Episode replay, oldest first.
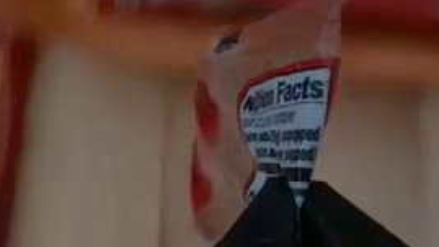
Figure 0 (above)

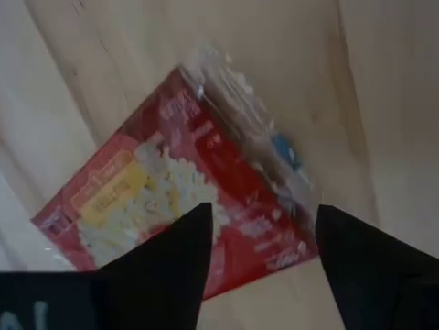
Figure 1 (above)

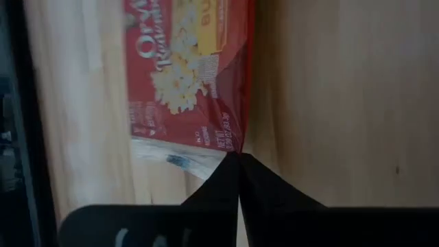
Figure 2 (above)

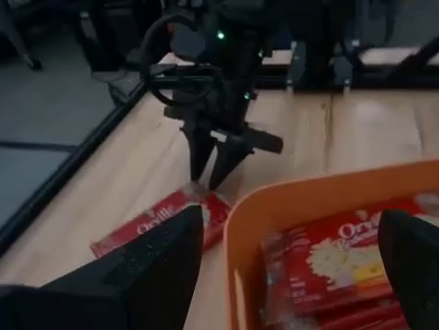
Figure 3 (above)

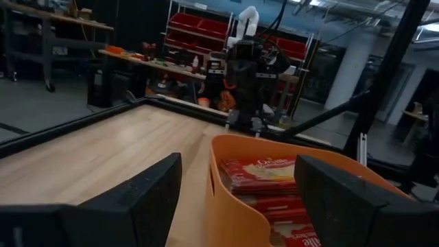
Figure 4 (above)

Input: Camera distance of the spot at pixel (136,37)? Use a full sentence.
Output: As far as I can tell, the spot at pixel (136,37) is 3.954 m from the camera.
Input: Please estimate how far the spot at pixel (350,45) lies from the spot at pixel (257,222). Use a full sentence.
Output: The spot at pixel (350,45) and the spot at pixel (257,222) are 5.445 m apart.
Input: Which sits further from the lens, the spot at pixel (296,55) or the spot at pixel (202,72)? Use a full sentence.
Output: Of the spot at pixel (202,72) and the spot at pixel (296,55), the more distant from the viewpoint is the spot at pixel (296,55).
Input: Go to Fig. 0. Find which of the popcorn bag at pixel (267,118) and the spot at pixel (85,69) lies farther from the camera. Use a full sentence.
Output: Between the popcorn bag at pixel (267,118) and the spot at pixel (85,69), the more distant from the lens is the spot at pixel (85,69).
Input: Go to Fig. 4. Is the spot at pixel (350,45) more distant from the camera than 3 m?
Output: Yes.
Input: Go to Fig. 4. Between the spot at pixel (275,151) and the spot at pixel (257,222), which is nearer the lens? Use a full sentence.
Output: Comparing the spot at pixel (257,222) with the spot at pixel (275,151), the nearer to the camera is the spot at pixel (257,222).
